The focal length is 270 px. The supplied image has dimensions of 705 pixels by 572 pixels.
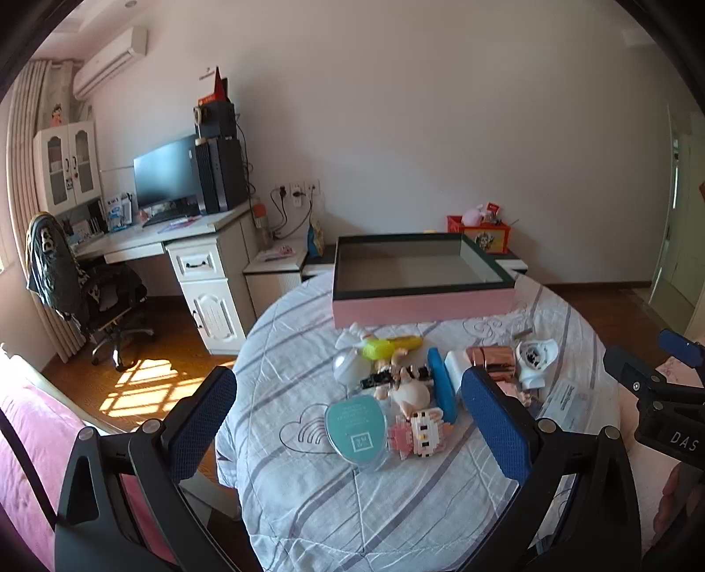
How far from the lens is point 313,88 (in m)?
1.171

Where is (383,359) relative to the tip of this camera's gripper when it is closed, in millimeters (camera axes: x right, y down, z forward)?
(39, 40, 153)

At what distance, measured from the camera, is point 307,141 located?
1319 mm

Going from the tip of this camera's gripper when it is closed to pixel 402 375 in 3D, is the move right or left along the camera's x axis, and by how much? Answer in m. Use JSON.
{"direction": "right", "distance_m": 0.053}

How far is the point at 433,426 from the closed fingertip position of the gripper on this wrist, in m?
0.134

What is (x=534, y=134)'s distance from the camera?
118.3cm

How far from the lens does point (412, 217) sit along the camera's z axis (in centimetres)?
150.6

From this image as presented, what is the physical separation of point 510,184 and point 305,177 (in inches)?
48.99

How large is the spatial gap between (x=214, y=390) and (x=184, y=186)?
1.626 m

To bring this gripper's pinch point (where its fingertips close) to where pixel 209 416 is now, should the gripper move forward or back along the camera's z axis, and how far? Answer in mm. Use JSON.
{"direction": "back", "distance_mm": 49}

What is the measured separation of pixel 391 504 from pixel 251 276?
126.4cm

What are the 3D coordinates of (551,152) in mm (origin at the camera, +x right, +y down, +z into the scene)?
(1322, -895, 1214)

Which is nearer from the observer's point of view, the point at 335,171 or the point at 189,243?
the point at 189,243

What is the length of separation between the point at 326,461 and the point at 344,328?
8.12 inches

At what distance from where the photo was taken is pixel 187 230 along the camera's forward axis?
1.037m

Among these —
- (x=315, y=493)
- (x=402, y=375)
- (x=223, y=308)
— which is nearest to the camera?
(x=315, y=493)

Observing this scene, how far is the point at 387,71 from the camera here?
3.642 feet

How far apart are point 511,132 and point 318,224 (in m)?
1.313

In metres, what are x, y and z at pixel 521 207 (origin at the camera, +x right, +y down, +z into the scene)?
(1.111, -0.527, 1.418)

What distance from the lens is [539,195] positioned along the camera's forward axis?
1.363 m

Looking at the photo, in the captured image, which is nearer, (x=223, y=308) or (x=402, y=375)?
(x=402, y=375)

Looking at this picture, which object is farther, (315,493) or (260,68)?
(260,68)

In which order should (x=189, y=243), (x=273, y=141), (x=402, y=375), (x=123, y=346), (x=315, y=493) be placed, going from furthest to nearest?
(x=123, y=346)
(x=273, y=141)
(x=189, y=243)
(x=402, y=375)
(x=315, y=493)

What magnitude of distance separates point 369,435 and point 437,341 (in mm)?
187

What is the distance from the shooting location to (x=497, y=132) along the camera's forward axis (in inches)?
47.91

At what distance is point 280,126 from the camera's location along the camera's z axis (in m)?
1.278

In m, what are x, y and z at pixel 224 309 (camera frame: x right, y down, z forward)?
(-0.592, 0.093, 1.218)
